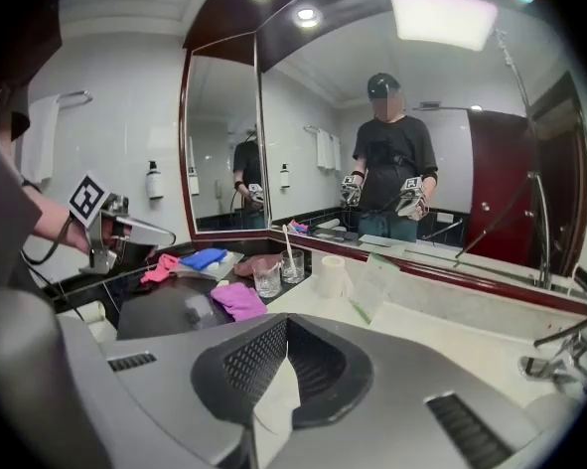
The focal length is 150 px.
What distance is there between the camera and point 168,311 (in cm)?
32.0

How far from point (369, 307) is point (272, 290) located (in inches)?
10.20

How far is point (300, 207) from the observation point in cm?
124.8

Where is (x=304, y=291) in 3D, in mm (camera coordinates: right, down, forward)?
(33, 170, 428)

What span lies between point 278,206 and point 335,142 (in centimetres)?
101.7

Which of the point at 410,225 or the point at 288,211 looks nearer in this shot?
the point at 410,225

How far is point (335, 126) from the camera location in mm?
1510

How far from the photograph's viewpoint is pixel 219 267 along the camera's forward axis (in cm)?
50.6

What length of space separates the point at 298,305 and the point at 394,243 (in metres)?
0.71

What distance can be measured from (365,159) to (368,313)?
951mm

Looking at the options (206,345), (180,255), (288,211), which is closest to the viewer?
(206,345)

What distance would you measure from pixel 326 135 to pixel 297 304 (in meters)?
1.50

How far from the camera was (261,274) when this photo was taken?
39.5 cm

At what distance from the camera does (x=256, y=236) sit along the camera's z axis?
64.2 cm

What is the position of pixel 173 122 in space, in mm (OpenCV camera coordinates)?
(-548, -520, 481)

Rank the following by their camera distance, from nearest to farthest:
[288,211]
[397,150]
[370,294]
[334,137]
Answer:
[370,294] < [397,150] < [288,211] < [334,137]

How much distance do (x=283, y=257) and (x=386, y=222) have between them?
760 mm

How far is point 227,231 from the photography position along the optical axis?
640 mm

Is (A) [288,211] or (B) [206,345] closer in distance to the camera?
(B) [206,345]

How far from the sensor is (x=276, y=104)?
2.933 feet

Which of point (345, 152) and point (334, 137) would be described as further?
point (345, 152)

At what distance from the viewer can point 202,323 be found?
0.988 ft

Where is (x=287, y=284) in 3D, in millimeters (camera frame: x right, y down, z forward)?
(-19, 162, 468)
